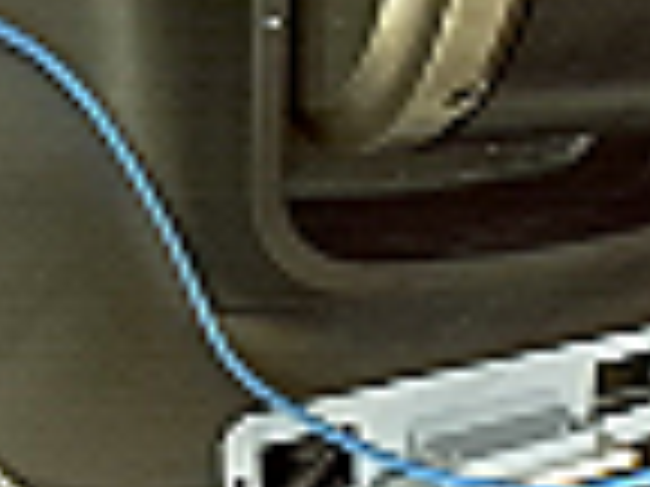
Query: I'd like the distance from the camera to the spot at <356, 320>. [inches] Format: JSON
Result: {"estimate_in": 11.2}
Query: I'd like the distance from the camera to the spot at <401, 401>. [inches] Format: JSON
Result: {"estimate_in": 11.9}
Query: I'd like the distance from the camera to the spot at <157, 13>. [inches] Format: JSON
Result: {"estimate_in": 9.1}
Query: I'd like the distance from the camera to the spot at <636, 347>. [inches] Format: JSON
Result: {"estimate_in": 13.9}
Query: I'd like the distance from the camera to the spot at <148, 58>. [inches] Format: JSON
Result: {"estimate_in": 9.3}
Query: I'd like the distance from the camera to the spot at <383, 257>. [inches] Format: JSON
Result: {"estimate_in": 10.5}
